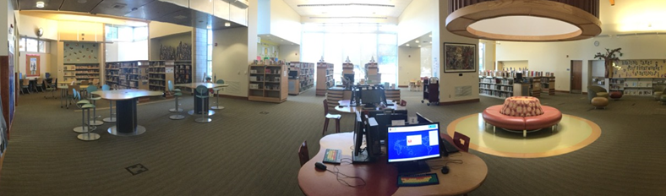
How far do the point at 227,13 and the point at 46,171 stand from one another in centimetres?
697

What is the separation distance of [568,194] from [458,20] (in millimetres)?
2215

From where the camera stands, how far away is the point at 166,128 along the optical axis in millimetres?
6830

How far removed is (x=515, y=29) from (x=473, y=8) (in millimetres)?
2577

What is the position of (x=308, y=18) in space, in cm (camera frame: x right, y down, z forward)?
(-135, -436, 1924)

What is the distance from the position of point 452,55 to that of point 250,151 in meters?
8.32

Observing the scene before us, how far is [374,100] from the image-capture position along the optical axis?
20.1ft

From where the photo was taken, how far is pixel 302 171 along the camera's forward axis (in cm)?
255

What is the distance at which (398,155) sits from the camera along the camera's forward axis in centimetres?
249

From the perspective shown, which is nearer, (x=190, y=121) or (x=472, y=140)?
(x=472, y=140)

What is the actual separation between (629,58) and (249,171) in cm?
1690

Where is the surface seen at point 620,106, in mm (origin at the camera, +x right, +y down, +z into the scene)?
(8851, 247, 10597)

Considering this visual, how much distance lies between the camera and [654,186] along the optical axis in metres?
3.63

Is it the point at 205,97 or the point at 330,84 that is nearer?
the point at 205,97

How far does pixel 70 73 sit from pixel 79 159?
1606 cm

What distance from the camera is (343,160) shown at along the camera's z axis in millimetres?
2748

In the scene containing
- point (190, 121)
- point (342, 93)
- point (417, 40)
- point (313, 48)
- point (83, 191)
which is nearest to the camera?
point (83, 191)

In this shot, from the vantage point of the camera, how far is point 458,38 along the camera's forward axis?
11376 mm

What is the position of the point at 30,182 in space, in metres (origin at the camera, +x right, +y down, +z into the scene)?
(-3.13, 0.88, 3.72)

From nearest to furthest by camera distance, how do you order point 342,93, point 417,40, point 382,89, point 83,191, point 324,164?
point 324,164
point 83,191
point 382,89
point 342,93
point 417,40

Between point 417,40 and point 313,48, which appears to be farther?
point 313,48

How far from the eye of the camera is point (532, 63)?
1739 centimetres

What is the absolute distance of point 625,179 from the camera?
3.86 m
